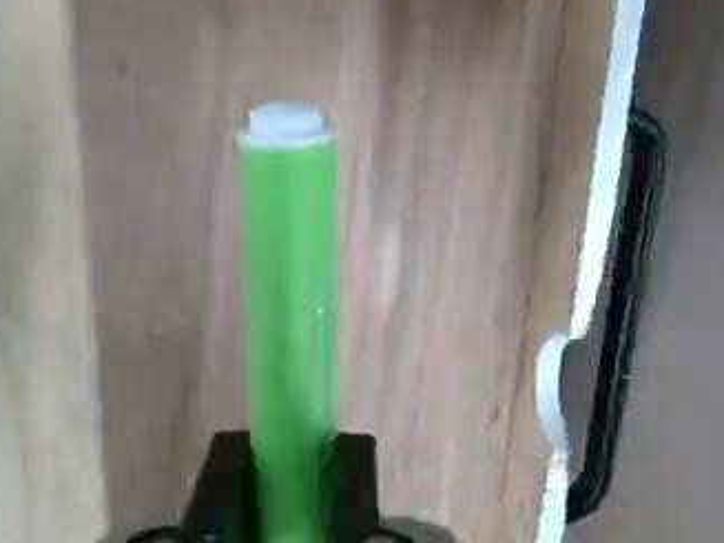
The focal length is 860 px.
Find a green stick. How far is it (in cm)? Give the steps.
Pixel: (286, 145)
Endpoints: (251, 412), (333, 412)
Size in the image = 333 - 251 = 82 px
Physical size ≈ 1.4 cm
Distance = focal length * physical size / size in the image = 860 * 1.4 / 82 = 14.7 cm
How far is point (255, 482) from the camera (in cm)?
15.2
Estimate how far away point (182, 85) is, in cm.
29.8
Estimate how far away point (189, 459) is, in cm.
33.6
